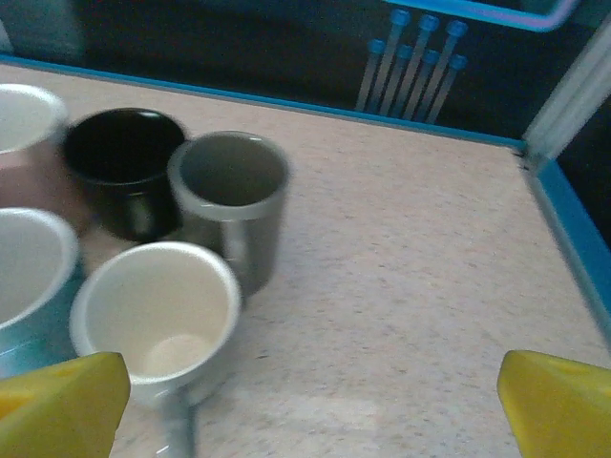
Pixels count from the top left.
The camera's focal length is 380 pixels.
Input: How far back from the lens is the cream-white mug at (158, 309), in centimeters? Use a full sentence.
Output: The cream-white mug at (158, 309) appears at a camera distance of 26.0 centimeters.
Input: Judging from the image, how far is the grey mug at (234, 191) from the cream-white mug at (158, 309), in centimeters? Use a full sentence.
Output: The segment joining the grey mug at (234, 191) and the cream-white mug at (158, 309) has a length of 10.4 centimeters.
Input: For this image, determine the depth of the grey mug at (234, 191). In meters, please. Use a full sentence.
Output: The grey mug at (234, 191) appears at a camera distance of 0.294 meters.
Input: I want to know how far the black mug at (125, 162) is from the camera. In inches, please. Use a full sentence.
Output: The camera sees the black mug at (125, 162) at a depth of 12.0 inches.
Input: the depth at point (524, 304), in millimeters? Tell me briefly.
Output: Point (524, 304) has a depth from the camera of 358 millimeters.
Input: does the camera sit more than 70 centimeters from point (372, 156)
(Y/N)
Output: N
